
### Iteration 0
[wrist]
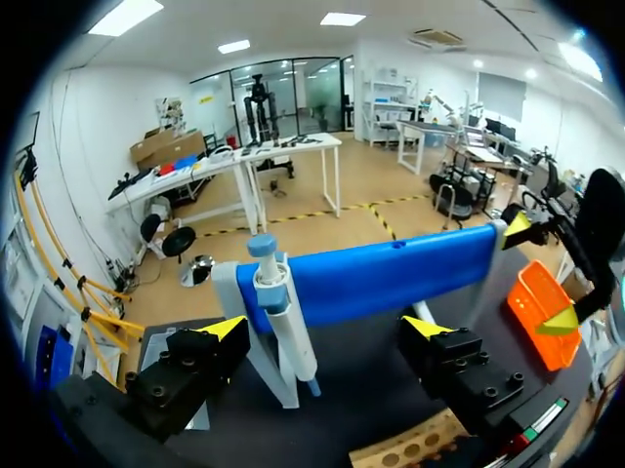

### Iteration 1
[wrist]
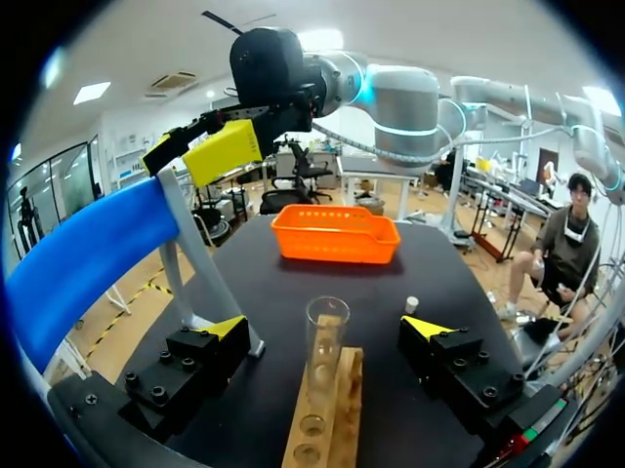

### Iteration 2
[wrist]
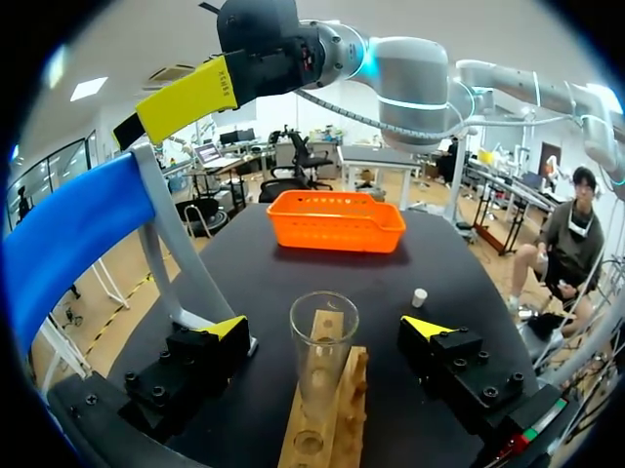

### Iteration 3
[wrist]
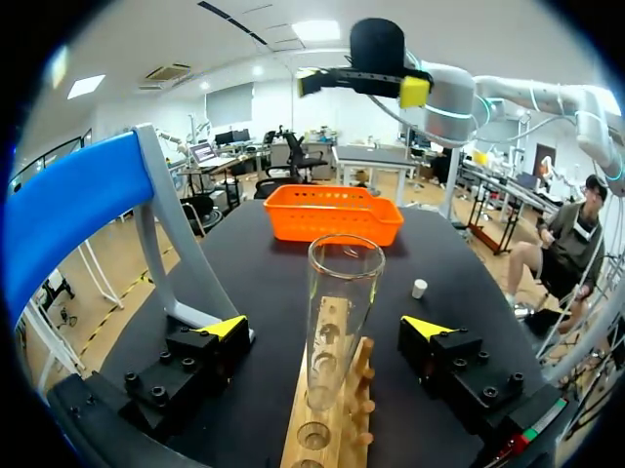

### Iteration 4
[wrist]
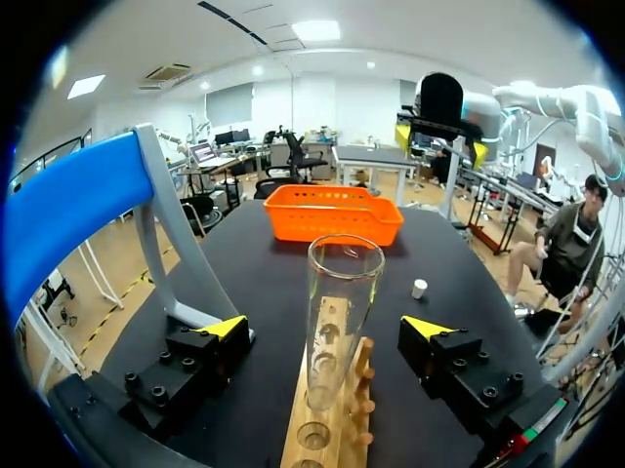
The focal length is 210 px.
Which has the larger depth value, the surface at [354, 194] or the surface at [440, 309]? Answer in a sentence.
The surface at [354, 194] is further away.
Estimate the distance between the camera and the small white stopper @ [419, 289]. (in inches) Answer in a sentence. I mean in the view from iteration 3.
It's 11.7 in away.
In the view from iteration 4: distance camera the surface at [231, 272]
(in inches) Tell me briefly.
Somewhere near 14.2 in.
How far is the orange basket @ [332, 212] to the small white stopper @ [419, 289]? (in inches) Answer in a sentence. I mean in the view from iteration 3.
I get 8.4 in.
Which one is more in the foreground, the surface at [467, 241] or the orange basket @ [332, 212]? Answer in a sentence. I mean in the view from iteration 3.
The orange basket @ [332, 212] is nearer.
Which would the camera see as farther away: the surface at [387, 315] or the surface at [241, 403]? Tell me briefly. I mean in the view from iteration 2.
Farther: the surface at [387, 315]
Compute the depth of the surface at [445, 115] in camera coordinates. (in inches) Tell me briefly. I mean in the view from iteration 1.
Maybe 11.8 in.
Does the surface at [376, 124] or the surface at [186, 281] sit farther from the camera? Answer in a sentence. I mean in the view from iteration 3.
The surface at [376, 124] is deeper.
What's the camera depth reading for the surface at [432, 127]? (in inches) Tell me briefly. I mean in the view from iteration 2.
Depth: 8.5 in.
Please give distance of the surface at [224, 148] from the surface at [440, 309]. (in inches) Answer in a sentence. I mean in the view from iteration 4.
It comes to 223.7 in.
